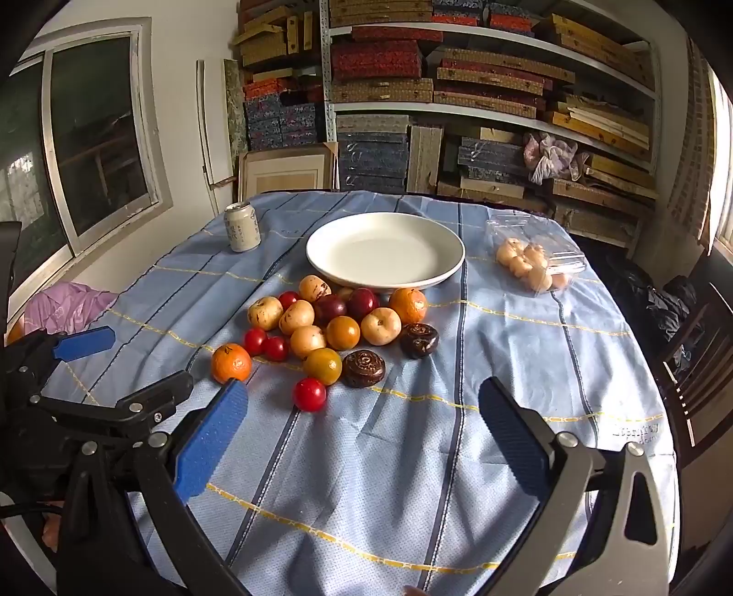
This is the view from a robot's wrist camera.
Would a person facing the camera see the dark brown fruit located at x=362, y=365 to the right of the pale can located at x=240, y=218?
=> no
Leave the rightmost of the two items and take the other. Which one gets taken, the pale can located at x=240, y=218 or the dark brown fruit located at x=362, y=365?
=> the pale can
